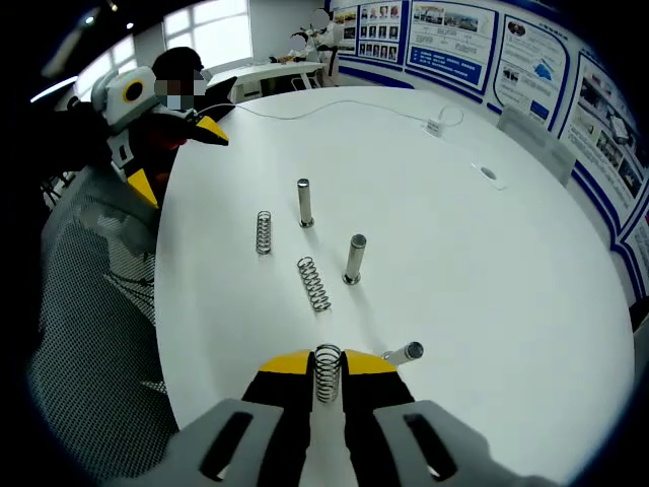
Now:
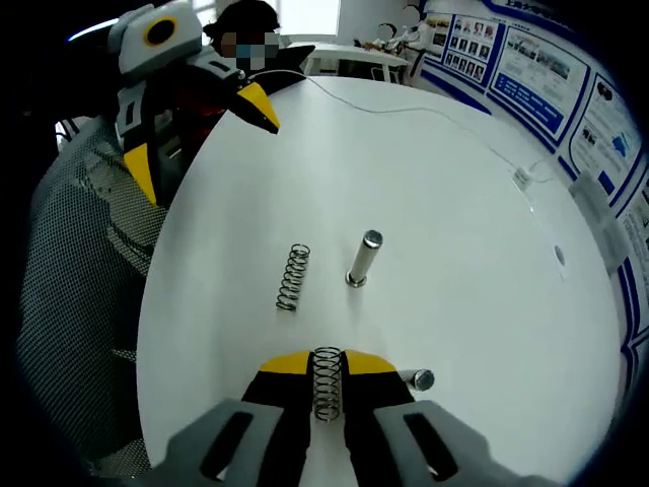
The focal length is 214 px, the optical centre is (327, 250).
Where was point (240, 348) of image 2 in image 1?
[241, 294]
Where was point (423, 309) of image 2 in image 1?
[365, 230]
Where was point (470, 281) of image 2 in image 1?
[398, 206]
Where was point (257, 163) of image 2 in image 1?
[217, 179]
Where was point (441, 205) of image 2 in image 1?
[362, 165]
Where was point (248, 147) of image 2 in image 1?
[207, 171]
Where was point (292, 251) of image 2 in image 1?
[260, 221]
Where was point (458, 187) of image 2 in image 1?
[375, 150]
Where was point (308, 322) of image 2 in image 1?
[284, 260]
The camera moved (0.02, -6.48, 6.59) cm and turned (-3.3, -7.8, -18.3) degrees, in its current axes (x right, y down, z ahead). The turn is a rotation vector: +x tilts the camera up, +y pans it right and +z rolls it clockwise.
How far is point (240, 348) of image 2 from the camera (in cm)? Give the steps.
Match in image 1: (241, 294)
Lens distortion: too large to triangulate
Estimated depth ≈ 13.7 cm
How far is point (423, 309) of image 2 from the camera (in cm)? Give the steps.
Match in image 1: (365, 230)
Lens distortion: too large to triangulate
Estimated depth ≈ 16.0 cm
